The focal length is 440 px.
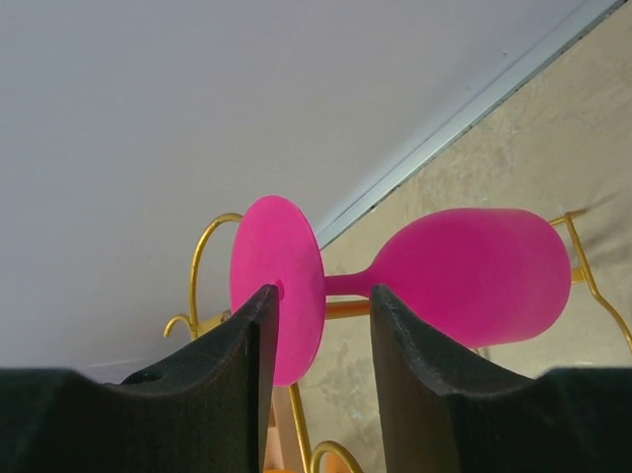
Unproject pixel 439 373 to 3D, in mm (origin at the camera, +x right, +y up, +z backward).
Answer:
(21, -23, -73)

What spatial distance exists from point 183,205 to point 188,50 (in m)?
0.21

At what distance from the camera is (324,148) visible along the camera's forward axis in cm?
48.6

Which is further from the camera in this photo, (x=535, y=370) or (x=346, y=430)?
(x=346, y=430)

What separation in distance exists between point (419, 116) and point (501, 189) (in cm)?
11.9

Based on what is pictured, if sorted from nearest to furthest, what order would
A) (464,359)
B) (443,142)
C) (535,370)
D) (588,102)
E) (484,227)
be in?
(464,359) < (484,227) < (588,102) < (535,370) < (443,142)

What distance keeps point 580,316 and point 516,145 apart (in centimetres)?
17.9

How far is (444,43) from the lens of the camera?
0.40 meters

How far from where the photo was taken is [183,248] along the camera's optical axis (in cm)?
59.3

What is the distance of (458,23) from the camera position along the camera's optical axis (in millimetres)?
389

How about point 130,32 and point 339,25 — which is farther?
point 339,25

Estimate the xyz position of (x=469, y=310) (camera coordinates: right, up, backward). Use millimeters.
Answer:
(70, -34, -199)

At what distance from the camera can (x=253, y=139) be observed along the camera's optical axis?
17.07 inches

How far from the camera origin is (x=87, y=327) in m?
0.75

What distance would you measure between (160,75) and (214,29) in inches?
2.14

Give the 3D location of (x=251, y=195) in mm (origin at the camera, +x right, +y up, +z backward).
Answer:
(-76, 48, -526)

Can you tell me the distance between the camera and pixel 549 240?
232 mm

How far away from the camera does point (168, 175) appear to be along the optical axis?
1.447 ft

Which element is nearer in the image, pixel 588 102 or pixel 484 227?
pixel 484 227

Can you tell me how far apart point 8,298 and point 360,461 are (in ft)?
1.68

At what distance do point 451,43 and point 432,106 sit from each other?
0.08m

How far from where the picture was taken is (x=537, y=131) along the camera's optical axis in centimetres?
43.0

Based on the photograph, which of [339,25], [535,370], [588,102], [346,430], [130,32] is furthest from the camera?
[346,430]
